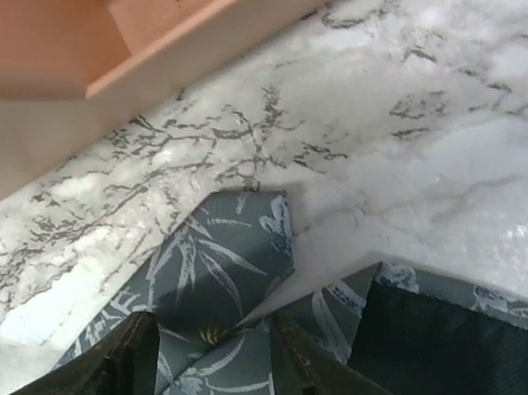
Centering the tool tip on the fabric at pixel (x=410, y=327) calls for a sideways translation of 5.7 centimetres to the right.
